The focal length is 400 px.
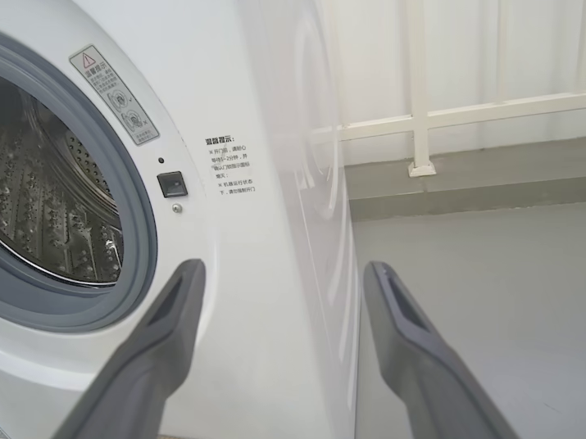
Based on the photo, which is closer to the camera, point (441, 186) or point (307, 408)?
point (307, 408)

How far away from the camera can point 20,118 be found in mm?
611

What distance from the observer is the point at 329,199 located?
0.51m

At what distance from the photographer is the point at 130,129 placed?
0.30 metres

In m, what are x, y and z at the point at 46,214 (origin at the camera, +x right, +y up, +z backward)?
(-0.392, 0.006, -0.610)

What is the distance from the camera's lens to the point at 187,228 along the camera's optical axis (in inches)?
13.57

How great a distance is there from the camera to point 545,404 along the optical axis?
572 millimetres

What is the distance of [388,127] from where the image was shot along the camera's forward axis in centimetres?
101.3

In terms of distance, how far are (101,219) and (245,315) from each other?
0.44m

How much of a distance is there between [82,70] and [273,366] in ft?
1.00

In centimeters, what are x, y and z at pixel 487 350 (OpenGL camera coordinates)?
(31.2, -21.2, -67.0)

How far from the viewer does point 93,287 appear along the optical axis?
1.536ft

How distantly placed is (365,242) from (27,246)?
2.331ft

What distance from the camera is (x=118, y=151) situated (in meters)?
0.32

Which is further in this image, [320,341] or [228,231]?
[320,341]

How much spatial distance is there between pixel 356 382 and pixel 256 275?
1.236ft

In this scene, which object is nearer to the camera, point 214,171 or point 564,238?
point 214,171
